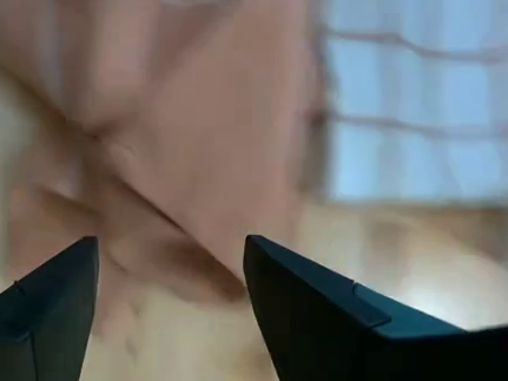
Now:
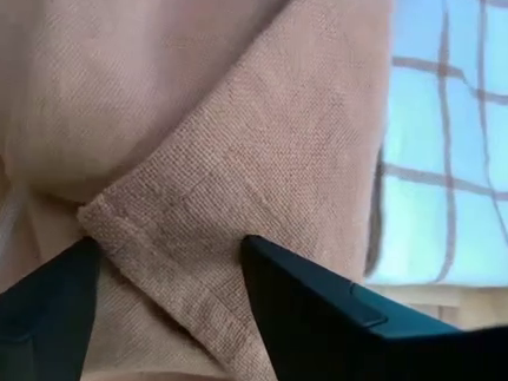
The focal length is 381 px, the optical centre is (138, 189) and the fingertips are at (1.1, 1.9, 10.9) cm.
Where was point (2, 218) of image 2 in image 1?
[73, 155]
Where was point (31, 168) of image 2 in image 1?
[85, 120]
